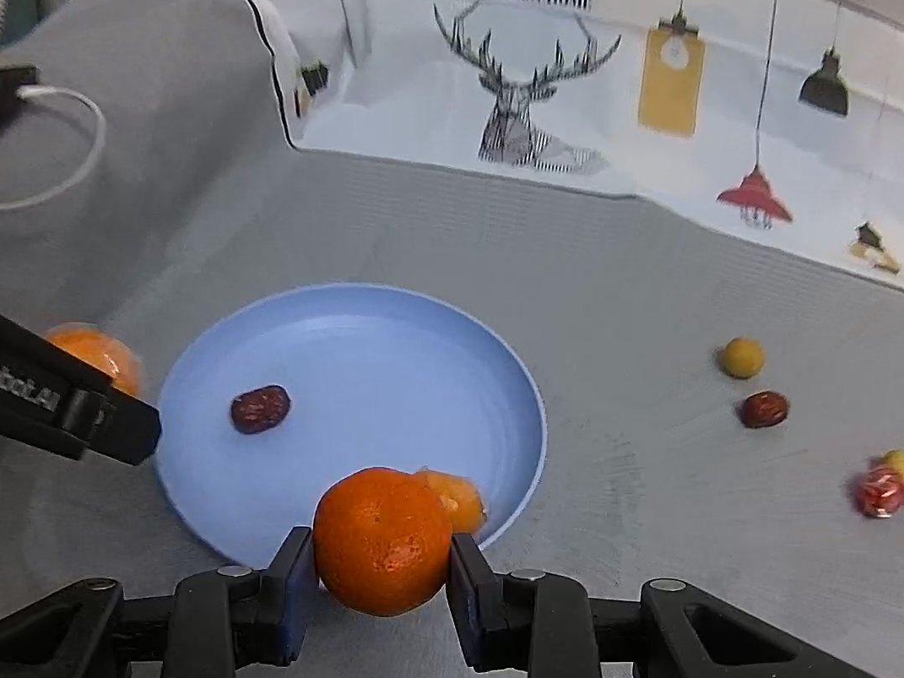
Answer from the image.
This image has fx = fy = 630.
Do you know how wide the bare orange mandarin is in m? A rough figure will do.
0.03
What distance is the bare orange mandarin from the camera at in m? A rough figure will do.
0.13
